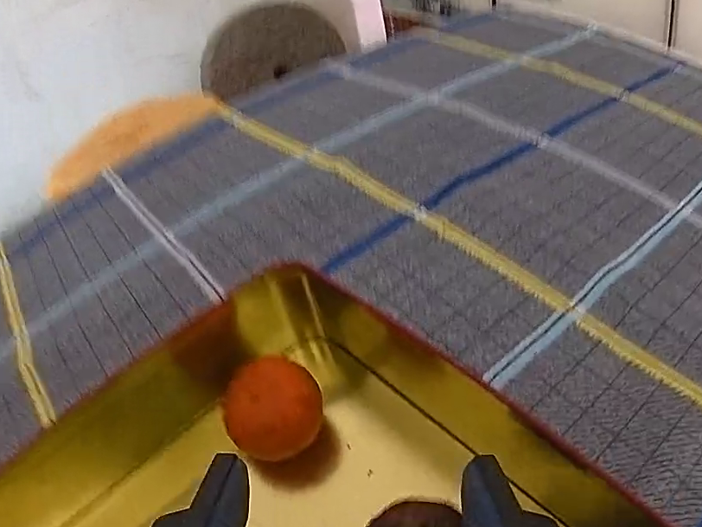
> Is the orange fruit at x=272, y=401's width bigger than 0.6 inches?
Yes.
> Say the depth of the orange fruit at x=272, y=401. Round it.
About 18 centimeters.
